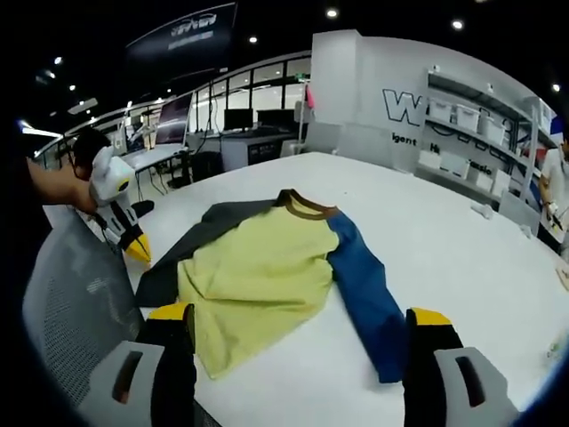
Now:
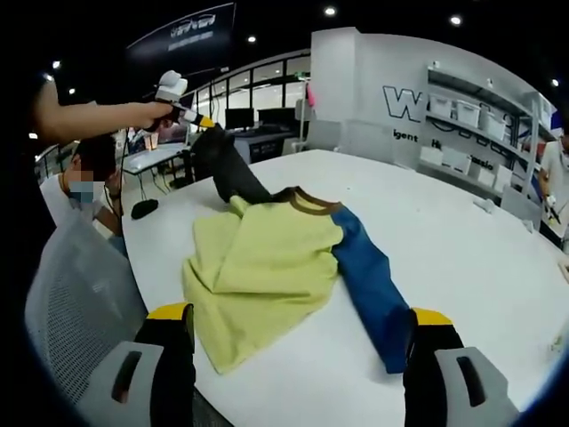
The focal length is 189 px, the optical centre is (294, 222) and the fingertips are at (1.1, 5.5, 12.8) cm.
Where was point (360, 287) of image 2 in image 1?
[355, 296]
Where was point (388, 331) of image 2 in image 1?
[383, 340]
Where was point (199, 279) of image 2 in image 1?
[193, 284]
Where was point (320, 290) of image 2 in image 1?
[314, 298]
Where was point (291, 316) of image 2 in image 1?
[284, 323]
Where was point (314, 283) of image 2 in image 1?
[308, 291]
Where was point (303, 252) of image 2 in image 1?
[298, 258]
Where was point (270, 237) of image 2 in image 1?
[265, 243]
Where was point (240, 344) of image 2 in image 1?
[234, 350]
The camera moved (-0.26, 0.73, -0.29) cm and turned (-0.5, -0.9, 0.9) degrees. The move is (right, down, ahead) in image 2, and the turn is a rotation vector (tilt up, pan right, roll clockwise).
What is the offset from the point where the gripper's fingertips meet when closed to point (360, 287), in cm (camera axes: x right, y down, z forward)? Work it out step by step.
In image 1: (355, 296)
Lens distortion: small
With the camera's turn undone = (355, 296) rotated by (0.5, 0.9, -0.9) degrees = (359, 293)
Parallax in y = 293 - 287 = 6 px, too small to triangulate
Depth ≈ 23.6 cm
Right of the camera ≈ 9.0 cm
Down from the camera ≈ 8.9 cm
From the fingertips = (right, down, depth) - fingertips = (9.0, 8.9, 23.6) - (1.1, 5.5, 12.8) = (7.9, 3.4, 10.8) cm
Would the fingertips close on that exact spot? no
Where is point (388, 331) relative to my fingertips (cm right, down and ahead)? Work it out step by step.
In image 1: (383, 340)
Lens distortion: too large to triangulate
Depth ≈ 17.2 cm
Right of the camera ≈ 10.9 cm
Down from the camera ≈ 12.6 cm
From the fingertips = (right, down, depth) - fingertips = (10.9, 12.6, 17.2) - (1.1, 5.5, 12.8) = (9.8, 7.1, 4.4) cm
Would the fingertips close on that exact spot? no
